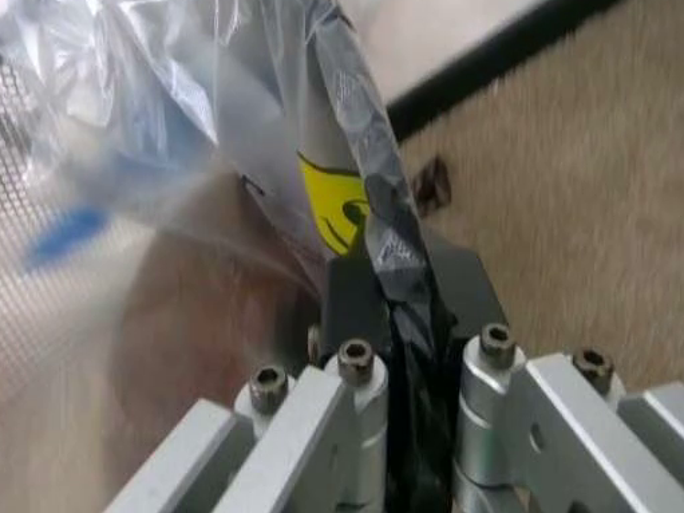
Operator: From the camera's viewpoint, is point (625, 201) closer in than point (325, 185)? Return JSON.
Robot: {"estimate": false}
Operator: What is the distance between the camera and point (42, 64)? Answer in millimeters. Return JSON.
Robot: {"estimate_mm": 152}
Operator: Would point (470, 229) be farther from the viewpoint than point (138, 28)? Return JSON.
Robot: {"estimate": true}
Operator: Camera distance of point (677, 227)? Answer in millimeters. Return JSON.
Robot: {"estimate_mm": 359}
